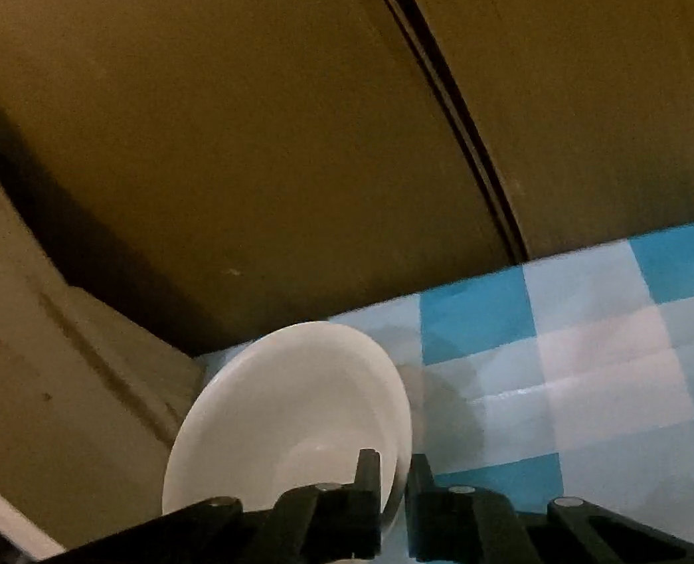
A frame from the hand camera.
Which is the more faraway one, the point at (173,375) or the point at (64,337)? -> Looking at the point at (173,375) and the point at (64,337), the one further back is the point at (173,375).
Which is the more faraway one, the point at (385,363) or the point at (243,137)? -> Looking at the point at (385,363) and the point at (243,137), the one further back is the point at (243,137).
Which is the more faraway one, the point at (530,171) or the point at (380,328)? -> Looking at the point at (530,171) and the point at (380,328), the one further back is the point at (380,328).
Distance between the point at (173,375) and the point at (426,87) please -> As the crow flies, the point at (173,375) to the point at (426,87) is 21.1 centimeters.
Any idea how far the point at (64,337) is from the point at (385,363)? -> From the point at (64,337) to the point at (385,363) it is 16.8 centimeters.
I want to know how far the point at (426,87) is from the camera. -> Measured from the camera, the point at (426,87) is 18.4 centimeters away.
